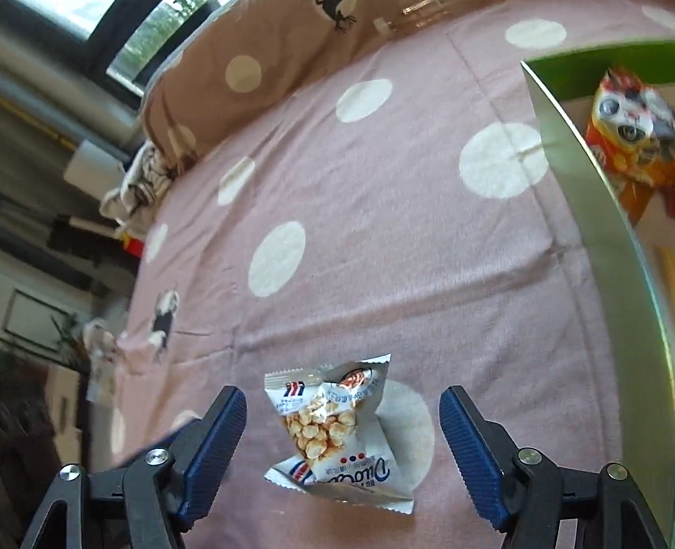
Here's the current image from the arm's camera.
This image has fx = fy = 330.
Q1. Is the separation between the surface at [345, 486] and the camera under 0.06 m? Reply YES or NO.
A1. NO

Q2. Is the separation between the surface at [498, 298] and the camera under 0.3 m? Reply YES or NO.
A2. YES

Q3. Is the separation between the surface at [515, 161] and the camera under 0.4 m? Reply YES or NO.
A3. YES

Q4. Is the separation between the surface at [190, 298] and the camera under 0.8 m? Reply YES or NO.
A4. YES

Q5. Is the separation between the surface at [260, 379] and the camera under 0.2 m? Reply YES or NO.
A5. NO

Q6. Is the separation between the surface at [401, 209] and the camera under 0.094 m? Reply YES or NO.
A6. NO

